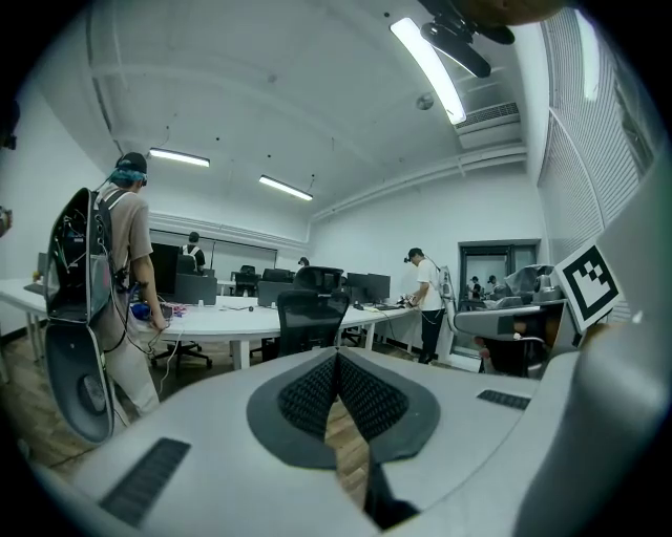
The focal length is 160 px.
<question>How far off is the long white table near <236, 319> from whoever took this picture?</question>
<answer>0.97 m</answer>
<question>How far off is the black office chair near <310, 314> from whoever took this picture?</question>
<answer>0.98 m</answer>
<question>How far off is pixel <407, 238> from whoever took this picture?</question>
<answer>2.68 m</answer>
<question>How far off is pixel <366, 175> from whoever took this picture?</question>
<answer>3.23 m</answer>
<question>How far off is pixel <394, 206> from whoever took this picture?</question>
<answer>2.95 m</answer>
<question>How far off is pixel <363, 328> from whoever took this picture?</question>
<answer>3.18 m</answer>
